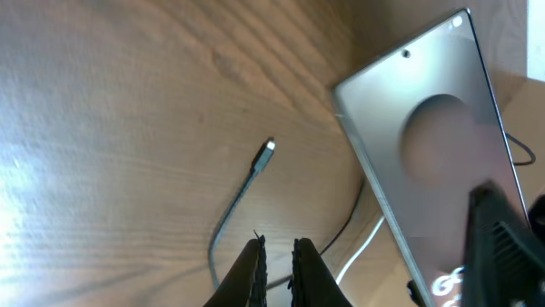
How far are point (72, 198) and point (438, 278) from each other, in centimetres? 22.7 centimetres
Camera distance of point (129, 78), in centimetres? 17.4 centimetres
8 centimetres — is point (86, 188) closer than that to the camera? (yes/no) no
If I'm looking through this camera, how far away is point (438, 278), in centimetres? 16.4 centimetres
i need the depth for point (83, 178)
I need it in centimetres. 18.7 centimetres
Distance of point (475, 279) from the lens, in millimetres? 151 millimetres
